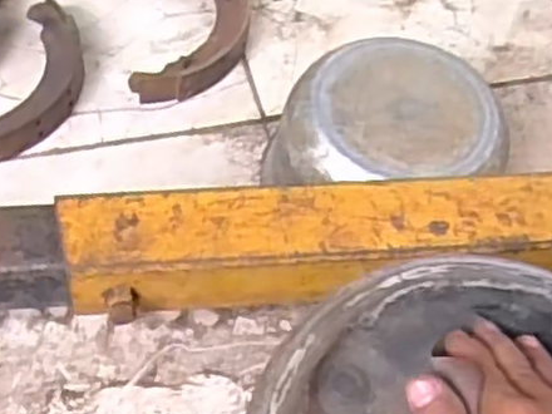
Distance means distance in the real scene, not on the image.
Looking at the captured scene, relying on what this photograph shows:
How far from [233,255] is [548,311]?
238 millimetres

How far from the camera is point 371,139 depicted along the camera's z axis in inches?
29.71

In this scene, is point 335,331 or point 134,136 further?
point 134,136

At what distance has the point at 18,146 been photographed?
0.84 metres

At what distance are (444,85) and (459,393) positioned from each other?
1.421ft

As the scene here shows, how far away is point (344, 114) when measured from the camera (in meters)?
0.77

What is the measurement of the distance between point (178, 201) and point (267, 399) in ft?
0.91

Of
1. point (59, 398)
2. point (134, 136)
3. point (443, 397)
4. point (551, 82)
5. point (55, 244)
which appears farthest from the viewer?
point (551, 82)

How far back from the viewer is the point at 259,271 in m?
0.64

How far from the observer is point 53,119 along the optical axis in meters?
0.86

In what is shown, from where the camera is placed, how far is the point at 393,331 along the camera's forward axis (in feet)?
1.48

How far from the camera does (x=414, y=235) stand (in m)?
0.65

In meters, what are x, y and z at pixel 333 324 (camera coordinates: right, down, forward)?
(0.028, 0.059, 0.429)

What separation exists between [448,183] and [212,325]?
0.25 metres

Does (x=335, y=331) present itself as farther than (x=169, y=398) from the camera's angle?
No

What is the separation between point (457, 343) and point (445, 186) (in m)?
0.26

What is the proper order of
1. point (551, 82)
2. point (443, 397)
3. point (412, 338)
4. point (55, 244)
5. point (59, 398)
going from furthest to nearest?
point (551, 82) > point (59, 398) > point (55, 244) > point (412, 338) > point (443, 397)

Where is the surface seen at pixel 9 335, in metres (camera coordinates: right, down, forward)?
(-0.240, 0.116, 0.746)

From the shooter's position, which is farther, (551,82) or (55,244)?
(551,82)

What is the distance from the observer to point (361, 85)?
0.78 meters

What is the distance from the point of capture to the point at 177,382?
742 mm

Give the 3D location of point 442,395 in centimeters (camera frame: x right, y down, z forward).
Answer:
(7.8, 8.9, 40.2)

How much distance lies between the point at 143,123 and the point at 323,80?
8.45 inches
